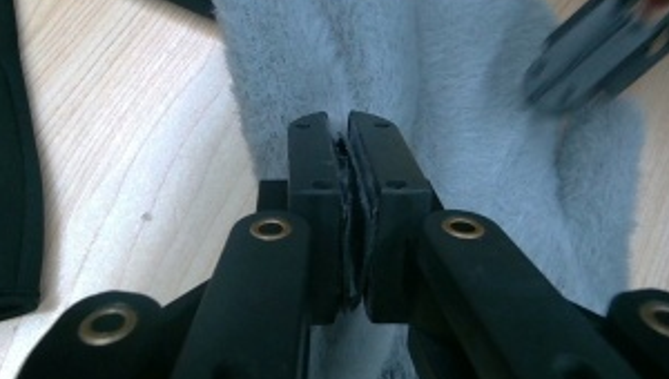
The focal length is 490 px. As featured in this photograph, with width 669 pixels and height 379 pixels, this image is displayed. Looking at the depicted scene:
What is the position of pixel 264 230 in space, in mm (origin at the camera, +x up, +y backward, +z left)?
(-7, -77, 11)

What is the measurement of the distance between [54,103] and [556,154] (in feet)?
0.716

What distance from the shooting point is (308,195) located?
0.083 m

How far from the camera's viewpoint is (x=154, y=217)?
0.194 meters

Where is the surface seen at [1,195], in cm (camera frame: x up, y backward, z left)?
(-0.2, -17.9, 12.9)

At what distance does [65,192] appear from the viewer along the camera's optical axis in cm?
19.4

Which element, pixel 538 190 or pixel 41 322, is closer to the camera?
pixel 41 322

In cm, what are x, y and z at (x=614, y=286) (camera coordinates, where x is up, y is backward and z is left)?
(-3.7, -19.3, -10.7)

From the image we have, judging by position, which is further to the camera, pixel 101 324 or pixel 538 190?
pixel 538 190

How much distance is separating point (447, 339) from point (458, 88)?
15.3 cm

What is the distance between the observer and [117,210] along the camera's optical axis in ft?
0.633

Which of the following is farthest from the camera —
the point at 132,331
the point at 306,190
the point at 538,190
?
the point at 538,190

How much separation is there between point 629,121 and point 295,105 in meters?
0.160

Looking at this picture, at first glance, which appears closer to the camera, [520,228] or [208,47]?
[520,228]

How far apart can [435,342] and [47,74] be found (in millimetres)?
210

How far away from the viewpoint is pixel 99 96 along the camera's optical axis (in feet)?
0.679

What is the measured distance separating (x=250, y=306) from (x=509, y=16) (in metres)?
0.203

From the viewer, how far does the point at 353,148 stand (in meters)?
0.105

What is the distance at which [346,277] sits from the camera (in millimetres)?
92

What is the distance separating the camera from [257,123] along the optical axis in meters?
0.127

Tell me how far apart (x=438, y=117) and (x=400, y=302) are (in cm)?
13.1

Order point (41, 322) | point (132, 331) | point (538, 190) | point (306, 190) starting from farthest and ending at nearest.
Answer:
point (538, 190)
point (41, 322)
point (306, 190)
point (132, 331)

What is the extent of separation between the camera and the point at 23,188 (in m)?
0.183
